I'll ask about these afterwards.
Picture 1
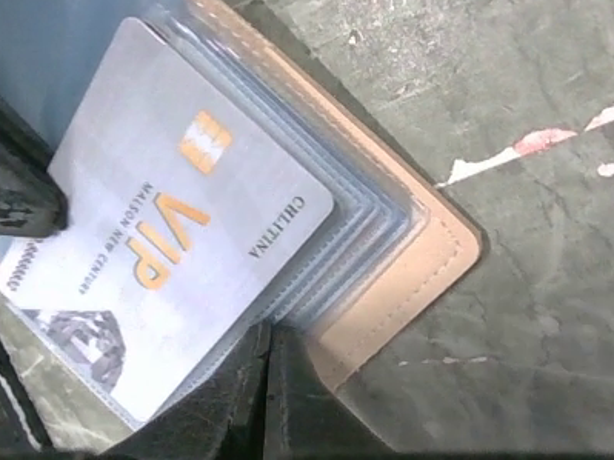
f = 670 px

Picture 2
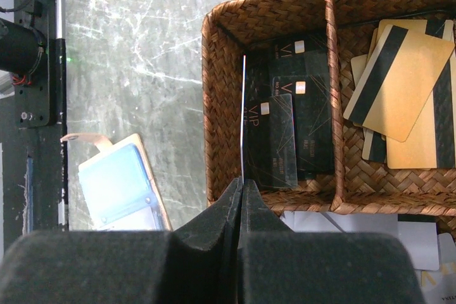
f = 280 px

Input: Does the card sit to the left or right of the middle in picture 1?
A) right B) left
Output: B) left
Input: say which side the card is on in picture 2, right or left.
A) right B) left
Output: A) right
